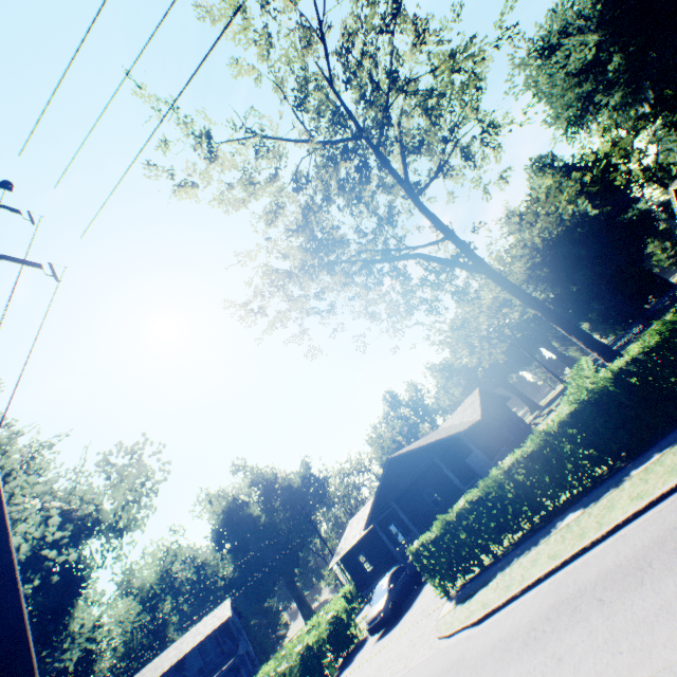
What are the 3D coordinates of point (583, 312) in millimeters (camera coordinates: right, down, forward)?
(35313, -3737, 48812)

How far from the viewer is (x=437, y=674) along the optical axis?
895 cm

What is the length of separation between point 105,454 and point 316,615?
2467cm

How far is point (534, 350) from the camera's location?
78938 mm

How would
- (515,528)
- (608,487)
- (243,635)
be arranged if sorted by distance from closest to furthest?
(608,487), (515,528), (243,635)

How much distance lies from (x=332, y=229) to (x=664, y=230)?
96.3 meters

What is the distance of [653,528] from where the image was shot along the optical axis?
22.6ft

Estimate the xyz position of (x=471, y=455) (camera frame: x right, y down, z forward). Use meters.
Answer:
(10.33, 9.10, 26.34)

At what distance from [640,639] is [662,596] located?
2.67ft

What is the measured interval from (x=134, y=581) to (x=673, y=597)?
96.1m

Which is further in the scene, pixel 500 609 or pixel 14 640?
pixel 500 609

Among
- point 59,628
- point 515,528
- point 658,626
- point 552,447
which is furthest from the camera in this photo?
point 59,628

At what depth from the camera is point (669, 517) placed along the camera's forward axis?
676 centimetres

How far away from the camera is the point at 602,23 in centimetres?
3509

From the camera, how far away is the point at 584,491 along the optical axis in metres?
11.6

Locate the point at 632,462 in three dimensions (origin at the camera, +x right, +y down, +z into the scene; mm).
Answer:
(8801, 3726, 10148)

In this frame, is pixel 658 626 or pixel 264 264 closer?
pixel 658 626

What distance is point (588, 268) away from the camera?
42.1 m

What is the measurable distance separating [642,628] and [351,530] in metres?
33.7

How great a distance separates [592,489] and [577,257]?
4245 cm

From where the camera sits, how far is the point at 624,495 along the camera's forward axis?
8750 millimetres

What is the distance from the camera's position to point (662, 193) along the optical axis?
76875mm

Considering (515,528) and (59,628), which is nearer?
(515,528)
